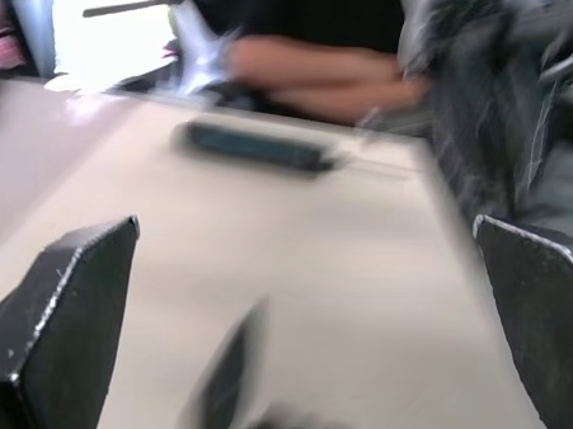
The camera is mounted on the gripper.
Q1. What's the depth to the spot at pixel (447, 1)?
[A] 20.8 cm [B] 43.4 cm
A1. A

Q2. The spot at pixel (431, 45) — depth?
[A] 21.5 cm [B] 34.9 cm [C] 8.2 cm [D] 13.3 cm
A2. A

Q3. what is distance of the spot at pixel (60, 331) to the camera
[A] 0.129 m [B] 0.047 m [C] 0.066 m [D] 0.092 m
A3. C

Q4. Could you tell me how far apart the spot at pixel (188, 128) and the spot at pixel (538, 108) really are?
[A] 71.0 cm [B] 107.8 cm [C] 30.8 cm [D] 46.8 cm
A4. D

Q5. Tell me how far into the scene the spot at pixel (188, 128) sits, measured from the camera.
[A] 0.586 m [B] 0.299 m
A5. A

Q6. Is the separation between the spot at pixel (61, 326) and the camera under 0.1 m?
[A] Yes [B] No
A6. A

